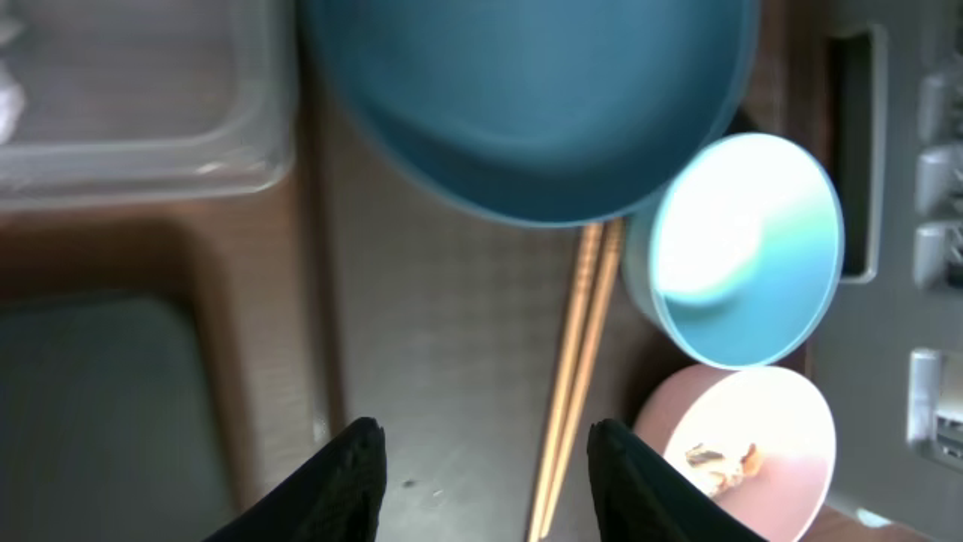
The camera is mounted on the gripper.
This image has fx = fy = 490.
### What about the bowl at pixel (757, 405), within 40 centimeters of the jaw tips? Answer in JSON.
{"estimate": true}

